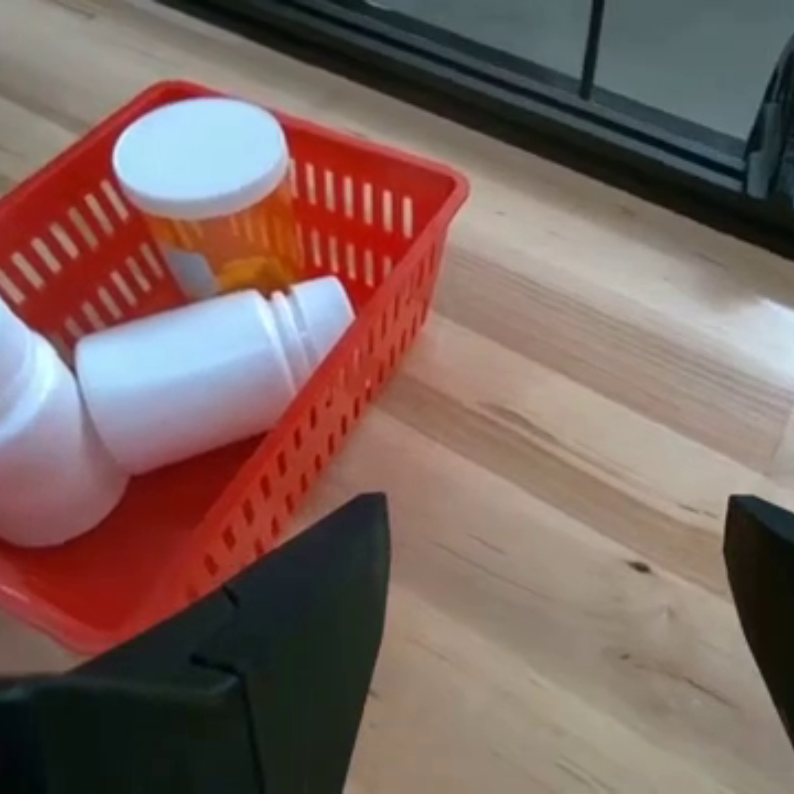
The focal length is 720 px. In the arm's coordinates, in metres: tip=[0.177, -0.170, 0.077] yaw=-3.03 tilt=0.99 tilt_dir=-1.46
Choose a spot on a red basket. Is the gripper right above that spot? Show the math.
Red basket: pixel (175, 517)
Where the gripper would land: (544, 680)
Gap right in the picture ≈ -0.104 m
Gap up in the picture ≈ 0.042 m
Picture right, in the arm's axes = (cos(yaw), sin(yaw)) = (cos(-3.03), sin(-3.03)) = (-0.994, -0.111)
Picture up, in the arm's axes = (-sin(yaw), cos(yaw)) = (0.111, -0.994)
Move = gap right * picture right + gap up * picture up = -0.104 * (-0.994, -0.111) + 0.042 * (0.111, -0.994) = (0.108, -0.030) m
New position = tip + move = (0.177, -0.170) + (0.108, -0.030) = (0.285, -0.200) m
Distance to move = sqrt(0.108^2 + (-0.030)^2) = 0.112 m
Lined up (within 0.02 m)? 0.112 >= 0.02, so no
